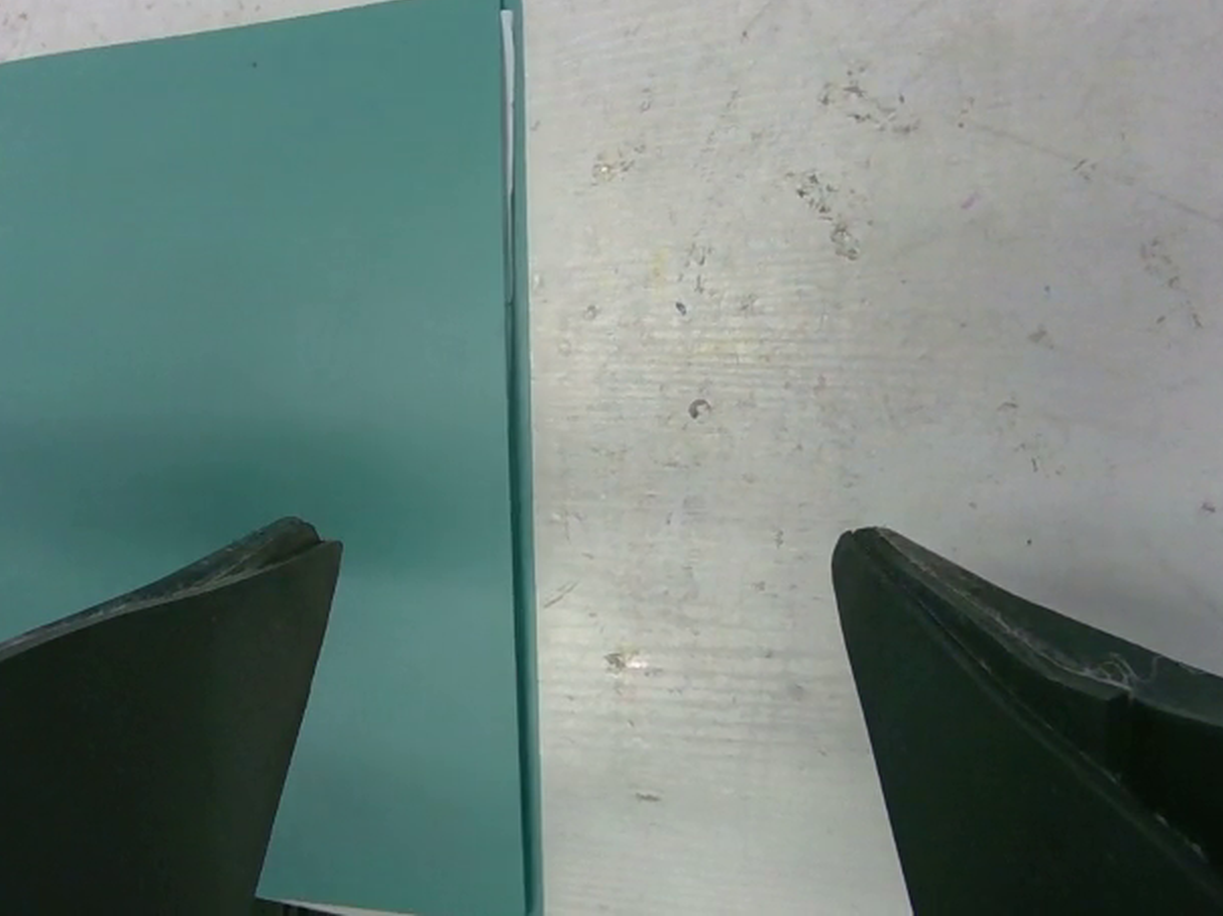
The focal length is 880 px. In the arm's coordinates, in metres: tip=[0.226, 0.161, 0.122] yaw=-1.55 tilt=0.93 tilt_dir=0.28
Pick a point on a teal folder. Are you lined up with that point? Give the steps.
Teal folder: pixel (231, 198)
Spot straight below the gripper: (716, 497)
Error right in the image ≈ -0.180 m
Error up in the image ≈ 0.106 m
Image right, in the arm's axes = (cos(yaw), sin(yaw)) = (cos(-1.55), sin(-1.55)) = (0.021, -1.000)
Image up, in the arm's axes = (-sin(yaw), cos(yaw)) = (1.000, 0.021)
Move = error right * image right + error up * image up = -0.180 * (0.021, -1.000) + 0.106 * (1.000, 0.021) = (0.102, 0.182) m
Target = tip + move = (0.226, 0.161) + (0.102, 0.182) = (0.328, 0.343) m
Length of the move = sqrt(0.102^2 + 0.182^2) = 0.209 m
Lined up (within 0.02 m)? 0.209 >= 0.02, so no
